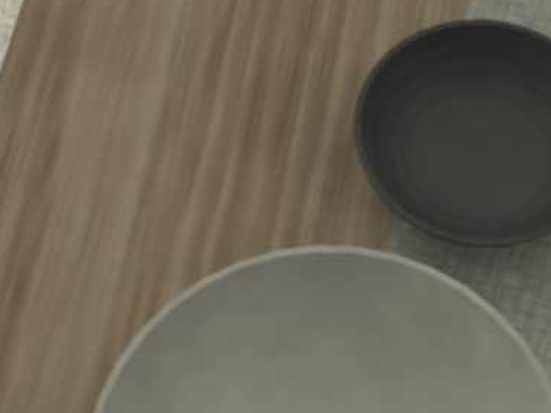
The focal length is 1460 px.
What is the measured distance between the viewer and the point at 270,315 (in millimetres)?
604

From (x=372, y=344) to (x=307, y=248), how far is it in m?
0.052

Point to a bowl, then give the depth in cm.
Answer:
(484, 132), 66.5 cm

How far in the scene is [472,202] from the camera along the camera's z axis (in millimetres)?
649

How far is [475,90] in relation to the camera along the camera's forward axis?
674 millimetres

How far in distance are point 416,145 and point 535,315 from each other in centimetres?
9.5

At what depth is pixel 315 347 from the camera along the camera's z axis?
2.003 feet

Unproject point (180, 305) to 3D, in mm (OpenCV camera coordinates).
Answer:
(-37, 39, 582)

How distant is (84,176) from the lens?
0.667 m

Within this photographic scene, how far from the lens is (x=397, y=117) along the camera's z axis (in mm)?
665

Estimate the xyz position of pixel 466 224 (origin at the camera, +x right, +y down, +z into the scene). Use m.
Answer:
(0.084, 0.008, 0.641)

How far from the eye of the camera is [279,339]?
60.8 cm

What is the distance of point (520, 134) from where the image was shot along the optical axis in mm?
665
